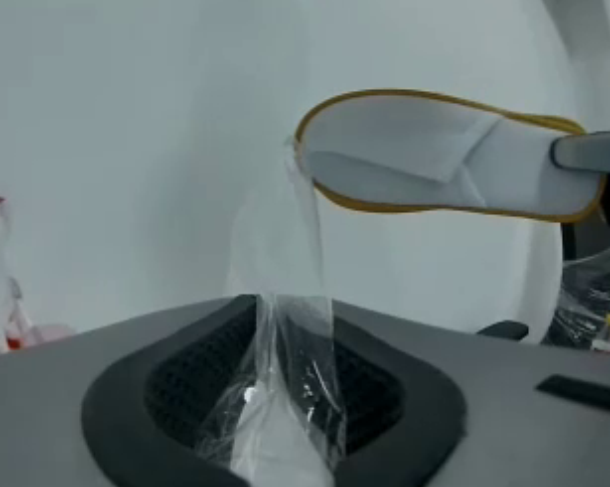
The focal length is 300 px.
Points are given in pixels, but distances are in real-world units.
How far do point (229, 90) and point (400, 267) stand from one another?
466 millimetres

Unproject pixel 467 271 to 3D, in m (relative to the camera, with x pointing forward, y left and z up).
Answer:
(0.754, -0.409, -0.085)

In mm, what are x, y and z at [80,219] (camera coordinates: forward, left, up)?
(329, 286, 15)

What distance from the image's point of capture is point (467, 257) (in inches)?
29.27

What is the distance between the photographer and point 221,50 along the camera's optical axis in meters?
0.361

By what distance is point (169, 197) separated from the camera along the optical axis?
0.380 metres

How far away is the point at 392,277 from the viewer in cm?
61.6

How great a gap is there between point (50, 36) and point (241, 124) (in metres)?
0.299

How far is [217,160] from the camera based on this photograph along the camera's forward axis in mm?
400

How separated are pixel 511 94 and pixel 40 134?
114.5cm

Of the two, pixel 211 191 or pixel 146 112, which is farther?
pixel 211 191

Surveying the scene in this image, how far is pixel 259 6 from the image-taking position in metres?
0.369

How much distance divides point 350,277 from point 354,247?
2.14 inches

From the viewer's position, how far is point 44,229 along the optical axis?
30.9 centimetres

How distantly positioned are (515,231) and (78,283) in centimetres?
107.6

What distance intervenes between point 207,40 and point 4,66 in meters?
0.289

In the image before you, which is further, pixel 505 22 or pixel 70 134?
pixel 505 22

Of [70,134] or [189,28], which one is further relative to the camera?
[189,28]

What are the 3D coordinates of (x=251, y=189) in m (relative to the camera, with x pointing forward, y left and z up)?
(0.435, 0.078, 0.077)

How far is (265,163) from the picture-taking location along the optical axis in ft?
1.431

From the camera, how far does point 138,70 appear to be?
1.031 feet
